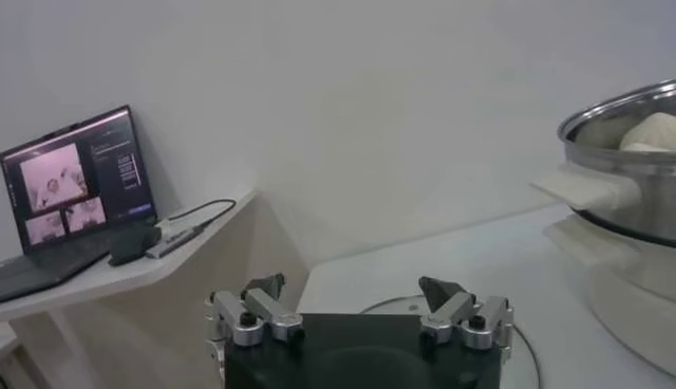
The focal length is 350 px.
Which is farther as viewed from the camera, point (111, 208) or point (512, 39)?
point (111, 208)

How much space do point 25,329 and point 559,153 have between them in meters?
1.343

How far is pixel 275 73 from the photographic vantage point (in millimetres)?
674

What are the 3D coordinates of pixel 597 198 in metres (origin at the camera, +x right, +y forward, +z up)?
(0.200, 0.267, -0.002)

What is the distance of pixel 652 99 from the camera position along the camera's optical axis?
39.8cm

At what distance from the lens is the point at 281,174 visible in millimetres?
730

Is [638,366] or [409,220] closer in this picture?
[638,366]

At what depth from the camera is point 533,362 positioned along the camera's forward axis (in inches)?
14.90

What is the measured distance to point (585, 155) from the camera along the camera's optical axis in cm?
30.2

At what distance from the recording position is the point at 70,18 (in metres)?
0.697

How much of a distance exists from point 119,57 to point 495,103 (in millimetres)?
750

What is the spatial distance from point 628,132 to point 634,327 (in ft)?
0.704

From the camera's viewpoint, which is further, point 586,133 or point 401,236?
point 401,236

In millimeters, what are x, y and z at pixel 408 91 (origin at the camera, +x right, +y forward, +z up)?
(129, 651, 196)

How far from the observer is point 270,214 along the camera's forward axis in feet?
2.486

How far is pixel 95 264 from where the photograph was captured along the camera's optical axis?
545 millimetres

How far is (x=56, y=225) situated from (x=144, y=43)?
444 mm
